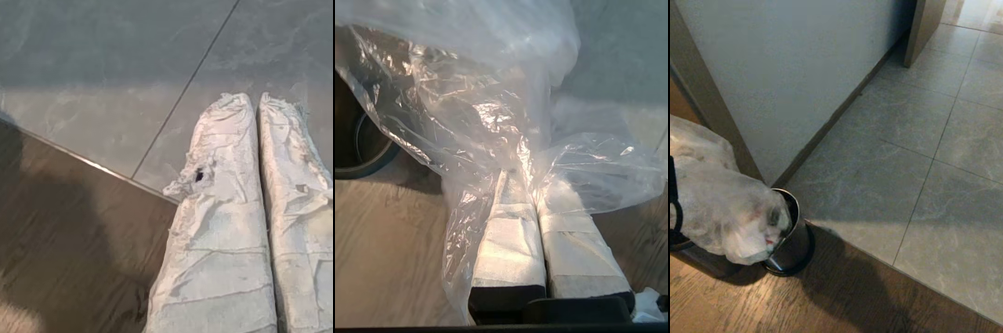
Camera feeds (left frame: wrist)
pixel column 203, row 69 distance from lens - 84.9 cm
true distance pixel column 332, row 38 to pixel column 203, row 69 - 22.8 cm
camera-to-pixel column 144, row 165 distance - 79.6 cm
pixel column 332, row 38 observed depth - 83.3 cm
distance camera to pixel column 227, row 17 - 88.6 cm
